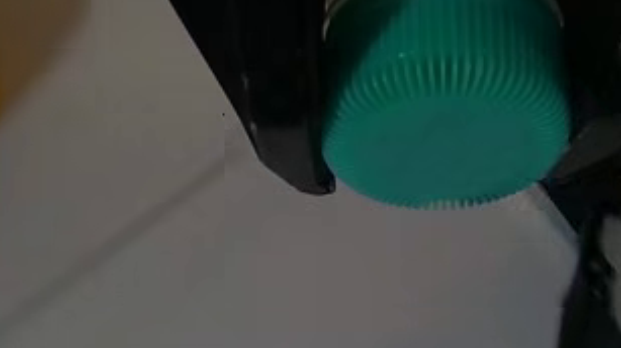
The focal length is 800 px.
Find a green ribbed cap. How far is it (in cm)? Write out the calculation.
Position in the image: (450, 98)
Edge pixels: (332, 83), (565, 83)
Size in pixels = 565 - 332 = 233 px
Physical size ~ 2.3 cm
Distance = focal length * physical size / size in pixels = 800 * 2.3 / 233 = 7.9 cm
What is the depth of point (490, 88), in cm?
7.7
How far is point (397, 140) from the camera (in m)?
0.083
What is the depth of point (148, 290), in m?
0.618
